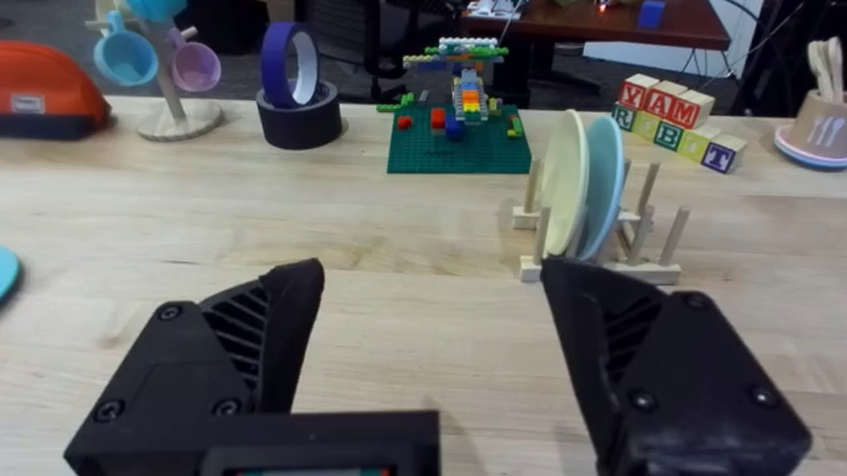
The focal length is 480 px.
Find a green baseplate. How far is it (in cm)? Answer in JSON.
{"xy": [486, 152], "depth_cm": 54.8}
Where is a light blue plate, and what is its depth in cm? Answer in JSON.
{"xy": [604, 131], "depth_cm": 36.3}
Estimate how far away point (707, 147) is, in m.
0.525
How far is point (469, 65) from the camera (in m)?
0.537
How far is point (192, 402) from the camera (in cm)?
10.9
